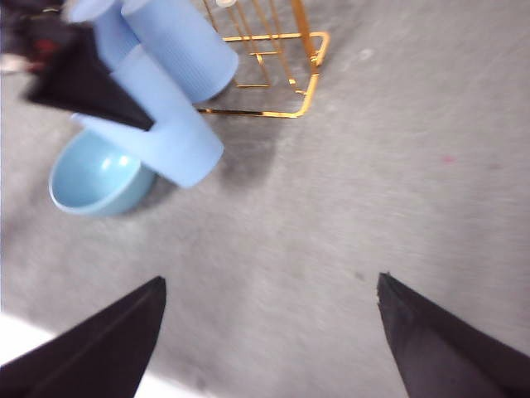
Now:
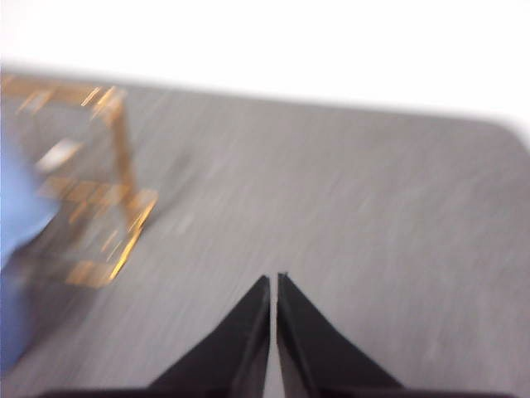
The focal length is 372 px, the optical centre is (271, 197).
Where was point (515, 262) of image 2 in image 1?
out of view
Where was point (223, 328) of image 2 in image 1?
on the gripper
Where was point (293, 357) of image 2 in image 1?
on the gripper
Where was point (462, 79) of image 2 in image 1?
out of view
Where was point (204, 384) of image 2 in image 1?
on the gripper
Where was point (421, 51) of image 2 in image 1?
out of view
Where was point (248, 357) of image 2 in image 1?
on the gripper
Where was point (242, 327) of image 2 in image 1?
on the gripper
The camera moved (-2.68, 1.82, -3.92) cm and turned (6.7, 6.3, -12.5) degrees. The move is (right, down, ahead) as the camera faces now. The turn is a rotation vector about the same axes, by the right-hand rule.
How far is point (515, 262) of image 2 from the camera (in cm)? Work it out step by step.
Match in image 1: out of view, so can't triangulate
Estimated depth ≈ 35.5 cm
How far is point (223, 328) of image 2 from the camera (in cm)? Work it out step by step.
Match in image 1: it moves with the camera, so can't triangulate
Estimated depth ≈ 8.7 cm
